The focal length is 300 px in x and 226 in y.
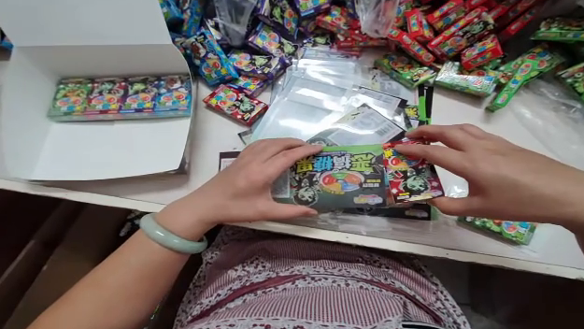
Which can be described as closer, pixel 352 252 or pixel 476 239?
pixel 476 239

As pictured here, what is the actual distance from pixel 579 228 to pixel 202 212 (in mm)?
289

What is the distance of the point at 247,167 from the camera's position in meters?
0.29

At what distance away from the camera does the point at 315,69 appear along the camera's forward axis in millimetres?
441

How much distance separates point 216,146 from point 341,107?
7.21 inches

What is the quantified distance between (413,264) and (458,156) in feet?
0.86

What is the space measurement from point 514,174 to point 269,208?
203mm

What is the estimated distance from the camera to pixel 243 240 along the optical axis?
0.47m

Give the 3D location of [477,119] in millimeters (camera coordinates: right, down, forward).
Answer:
(268, -86, 413)

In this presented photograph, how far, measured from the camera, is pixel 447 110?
16.61 inches

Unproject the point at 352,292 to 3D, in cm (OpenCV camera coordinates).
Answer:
(6.4, 17.8, 31.2)

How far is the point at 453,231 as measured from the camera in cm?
35.2

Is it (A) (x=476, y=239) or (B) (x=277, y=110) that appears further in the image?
(B) (x=277, y=110)

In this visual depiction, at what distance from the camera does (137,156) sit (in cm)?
38.4

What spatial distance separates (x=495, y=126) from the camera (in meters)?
0.41

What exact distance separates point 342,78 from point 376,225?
272 millimetres

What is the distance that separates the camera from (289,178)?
0.32 m

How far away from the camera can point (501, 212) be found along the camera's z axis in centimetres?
20.6

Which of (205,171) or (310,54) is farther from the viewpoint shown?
(310,54)

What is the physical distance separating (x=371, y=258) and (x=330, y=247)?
0.199 feet

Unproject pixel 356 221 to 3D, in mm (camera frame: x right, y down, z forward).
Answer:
(80, 93, 364)
